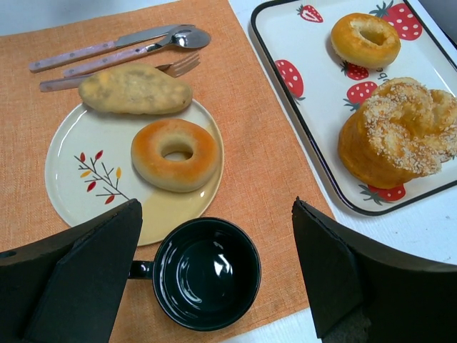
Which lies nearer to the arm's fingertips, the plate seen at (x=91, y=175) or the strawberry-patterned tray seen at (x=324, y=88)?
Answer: plate
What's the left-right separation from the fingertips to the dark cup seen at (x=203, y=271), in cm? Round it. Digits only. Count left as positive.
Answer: 2
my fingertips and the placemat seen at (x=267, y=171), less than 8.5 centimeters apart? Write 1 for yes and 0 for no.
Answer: 0
